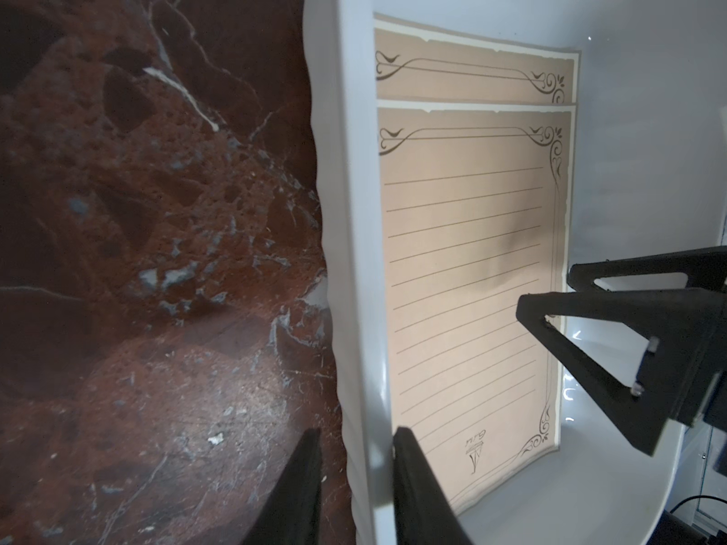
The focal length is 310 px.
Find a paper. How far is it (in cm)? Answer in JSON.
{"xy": [475, 165], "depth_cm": 17.1}
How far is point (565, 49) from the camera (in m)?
0.188
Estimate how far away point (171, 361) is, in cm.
12.3
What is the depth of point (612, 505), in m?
0.226
